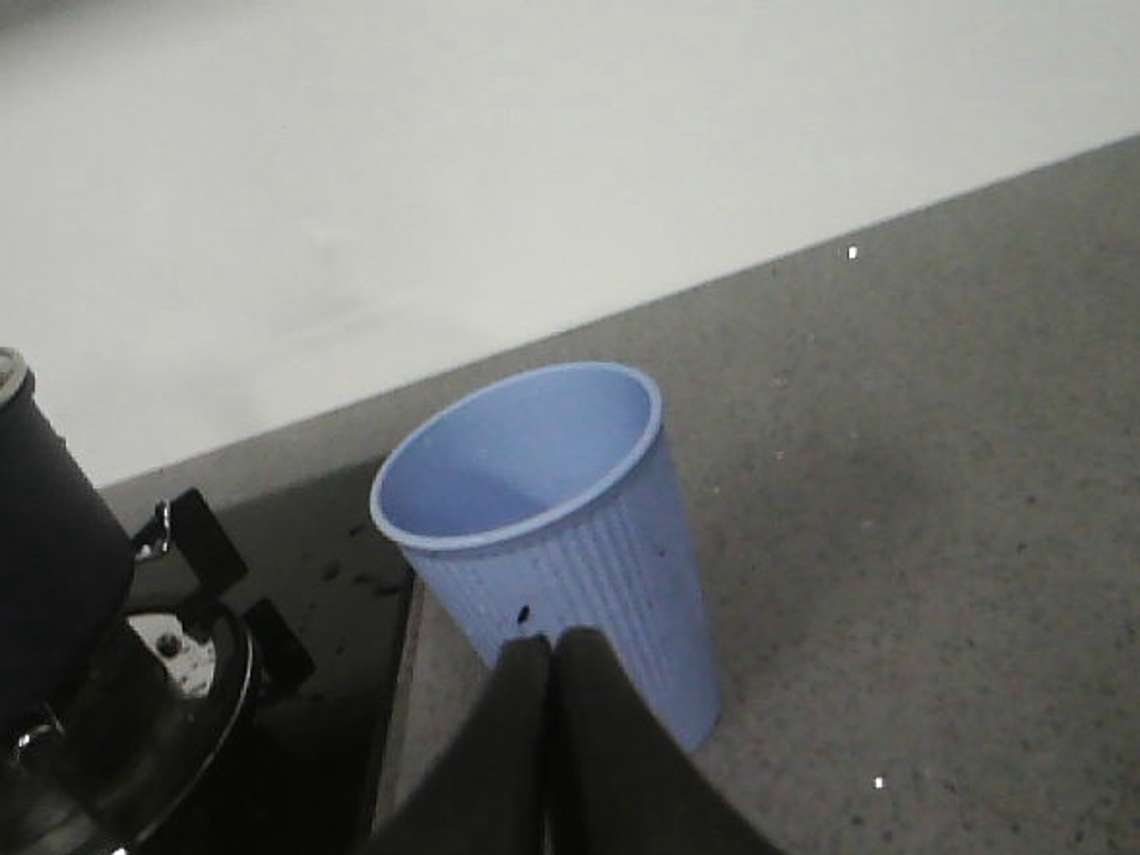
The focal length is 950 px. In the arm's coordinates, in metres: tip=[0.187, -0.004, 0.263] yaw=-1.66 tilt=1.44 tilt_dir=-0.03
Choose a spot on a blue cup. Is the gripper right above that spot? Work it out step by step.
Blue cup: pixel (547, 470)
Going straight down, the gripper lands: below the picture
Offset right in the picture ≈ -0.026 m
Offset up in the picture ≈ 0.168 m
Picture right, in the arm's axes = (cos(yaw), sin(yaw)) = (cos(-1.66), sin(-1.66)) = (-0.089, -0.996)
Picture up, in the arm's axes = (-sin(yaw), cos(yaw)) = (0.996, -0.089)
Move = offset right · picture right + offset up · picture up = -0.026 · (-0.089, -0.996) + 0.168 · (0.996, -0.089) = (0.170, 0.011) m
New position = tip + move = (0.187, -0.004) + (0.170, 0.011) = (0.357, 0.007) m
Length of the move = √(0.170² + 0.011²) = 0.170 m
Lined up (within 0.02 m)? 0.170 ≥ 0.02, so no
